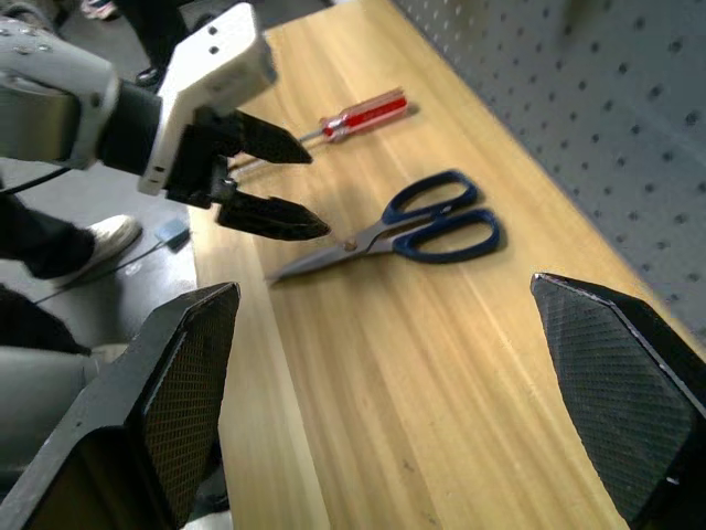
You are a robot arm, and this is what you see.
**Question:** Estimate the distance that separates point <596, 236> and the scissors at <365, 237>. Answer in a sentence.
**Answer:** The real-world distance between point <596, 236> and the scissors at <365, 237> is approximately 6.4in.

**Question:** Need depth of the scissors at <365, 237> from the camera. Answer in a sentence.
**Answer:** The depth at the scissors at <365, 237> is 13.2in.

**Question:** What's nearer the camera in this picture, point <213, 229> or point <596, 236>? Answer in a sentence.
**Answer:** The nearer to the camera, of point <213, 229> and point <596, 236>, is point <596, 236>.

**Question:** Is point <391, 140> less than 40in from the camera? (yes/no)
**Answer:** Yes.

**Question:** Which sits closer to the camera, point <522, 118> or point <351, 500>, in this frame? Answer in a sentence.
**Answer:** Of point <351, 500> and point <522, 118>, the one nearer the lens is point <351, 500>.

